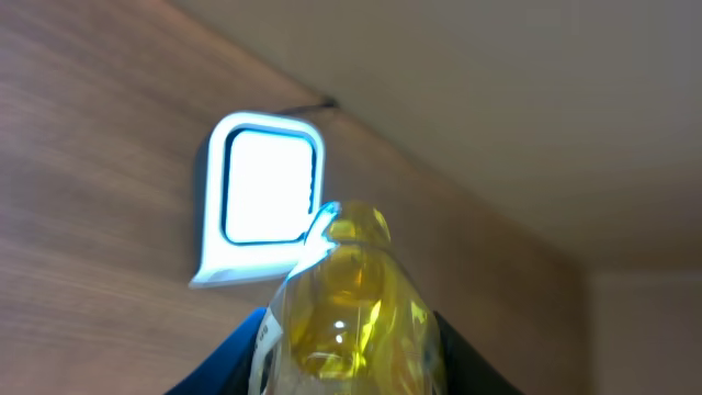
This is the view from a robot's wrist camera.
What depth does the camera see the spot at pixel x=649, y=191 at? Its depth is about 43.4 centimetres.
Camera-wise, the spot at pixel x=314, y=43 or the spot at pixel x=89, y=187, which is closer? The spot at pixel x=89, y=187, it seems.
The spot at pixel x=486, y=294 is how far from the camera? Estimated at 51.1 centimetres.
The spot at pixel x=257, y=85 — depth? Roughly 36.0 centimetres from the viewpoint.
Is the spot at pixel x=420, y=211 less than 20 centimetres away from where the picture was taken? no
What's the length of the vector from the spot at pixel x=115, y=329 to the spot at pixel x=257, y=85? I'd say 24.6 centimetres.
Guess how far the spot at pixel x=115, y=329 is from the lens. 25.0 centimetres.
